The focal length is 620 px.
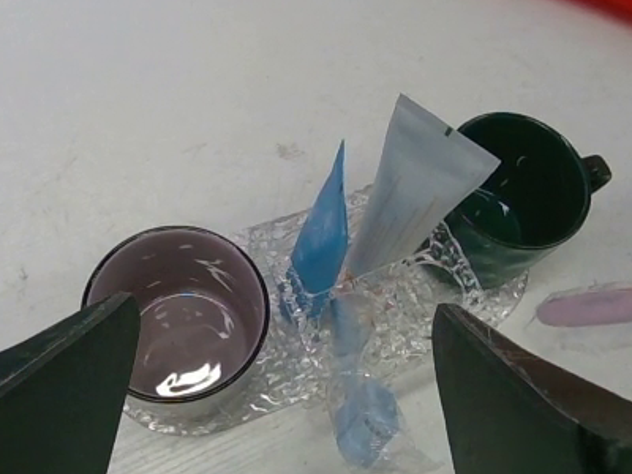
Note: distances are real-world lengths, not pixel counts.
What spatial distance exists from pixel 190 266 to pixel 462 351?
241 millimetres

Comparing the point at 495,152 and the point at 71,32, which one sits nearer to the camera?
the point at 495,152

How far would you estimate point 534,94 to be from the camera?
497 mm

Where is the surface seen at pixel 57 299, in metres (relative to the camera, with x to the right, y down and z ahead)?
(-0.160, 0.039, 0.380)

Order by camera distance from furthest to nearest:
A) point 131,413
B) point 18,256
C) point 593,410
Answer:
point 18,256, point 131,413, point 593,410

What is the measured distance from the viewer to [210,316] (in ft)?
1.219

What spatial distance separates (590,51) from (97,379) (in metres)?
0.519

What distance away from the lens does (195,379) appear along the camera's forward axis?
36.3 centimetres

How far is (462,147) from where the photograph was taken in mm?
252

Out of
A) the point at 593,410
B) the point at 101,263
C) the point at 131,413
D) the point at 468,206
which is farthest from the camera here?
the point at 468,206

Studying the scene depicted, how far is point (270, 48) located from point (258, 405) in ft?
0.884

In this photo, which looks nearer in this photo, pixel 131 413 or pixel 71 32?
pixel 131 413

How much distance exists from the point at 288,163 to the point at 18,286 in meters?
0.194

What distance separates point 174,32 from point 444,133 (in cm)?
29.6

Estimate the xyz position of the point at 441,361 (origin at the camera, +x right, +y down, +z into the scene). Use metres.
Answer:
(0.028, 0.028, 0.139)

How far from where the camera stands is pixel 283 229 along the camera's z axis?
0.418 m

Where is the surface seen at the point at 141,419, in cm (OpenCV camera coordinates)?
(-10.1, 10.6, 35.7)

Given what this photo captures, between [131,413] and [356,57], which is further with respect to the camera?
[356,57]

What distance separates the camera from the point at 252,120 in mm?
451

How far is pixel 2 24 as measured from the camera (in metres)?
0.455

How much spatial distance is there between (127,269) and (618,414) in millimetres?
274

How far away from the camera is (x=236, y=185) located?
428 mm

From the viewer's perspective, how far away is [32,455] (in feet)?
0.305
